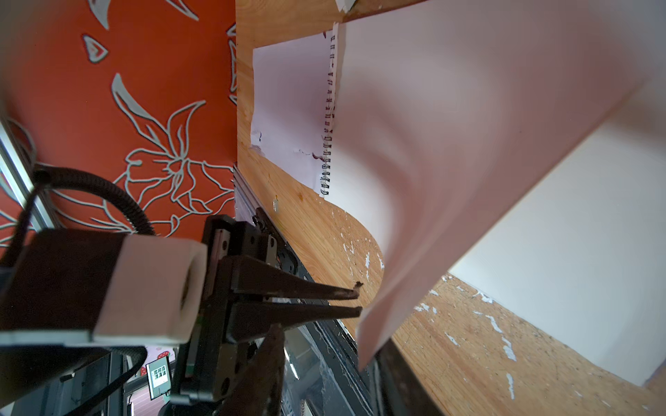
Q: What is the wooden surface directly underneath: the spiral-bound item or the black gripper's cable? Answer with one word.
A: Spiral-bound
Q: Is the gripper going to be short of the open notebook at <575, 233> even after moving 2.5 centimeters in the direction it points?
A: yes
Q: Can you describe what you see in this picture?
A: A dark two-fingered gripper is beside a lifted sheet of a spiral-bound pad on a worn wooden table, with a patterned backdrop on the left.
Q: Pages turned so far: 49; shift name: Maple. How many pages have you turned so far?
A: I have turned 49 pages so far.
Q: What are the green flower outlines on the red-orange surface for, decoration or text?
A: The flower outlines are whitish-grey, not green; they look decorative.
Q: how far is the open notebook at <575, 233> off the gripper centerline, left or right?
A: right 14.5 centimeters
